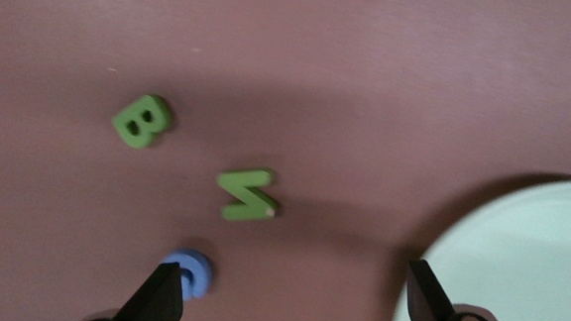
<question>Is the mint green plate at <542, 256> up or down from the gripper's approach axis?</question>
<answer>Down</answer>
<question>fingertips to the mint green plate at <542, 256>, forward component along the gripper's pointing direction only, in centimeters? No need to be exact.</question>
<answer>About 6 cm</answer>
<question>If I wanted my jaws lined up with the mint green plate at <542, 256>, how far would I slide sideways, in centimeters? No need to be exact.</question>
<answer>Right by 14 cm</answer>
